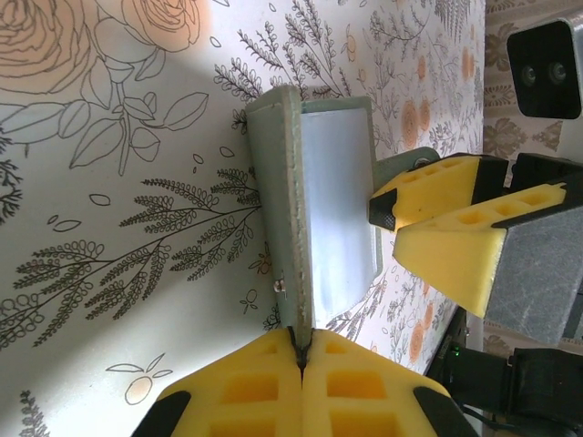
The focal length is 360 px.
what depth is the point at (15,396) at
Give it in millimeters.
81 millimeters
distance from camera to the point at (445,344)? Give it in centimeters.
42.5 centimeters
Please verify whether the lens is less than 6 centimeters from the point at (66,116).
no
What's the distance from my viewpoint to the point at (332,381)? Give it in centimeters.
6.9 centimeters
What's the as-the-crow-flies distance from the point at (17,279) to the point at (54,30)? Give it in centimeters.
5.8 centimeters
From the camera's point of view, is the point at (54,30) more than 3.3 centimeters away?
yes
